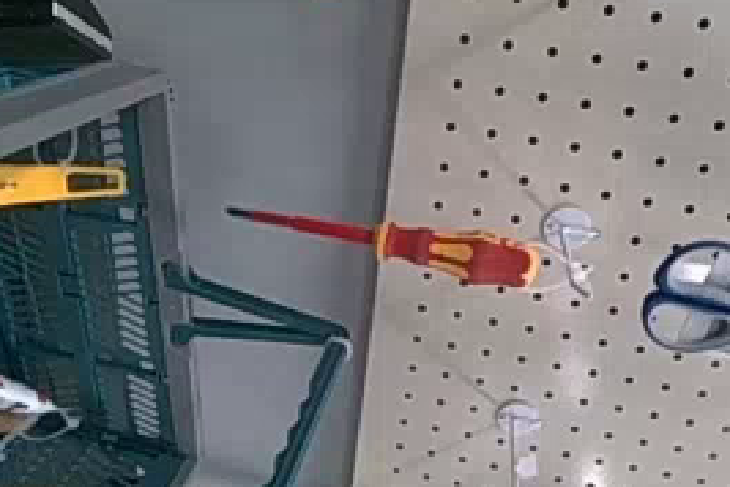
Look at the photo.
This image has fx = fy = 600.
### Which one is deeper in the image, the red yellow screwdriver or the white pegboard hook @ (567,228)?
white pegboard hook

